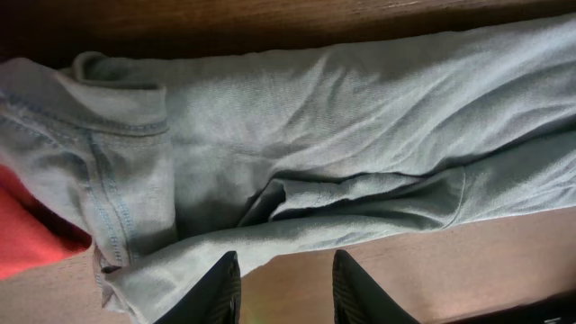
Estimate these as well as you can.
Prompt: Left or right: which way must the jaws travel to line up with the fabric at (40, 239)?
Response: left

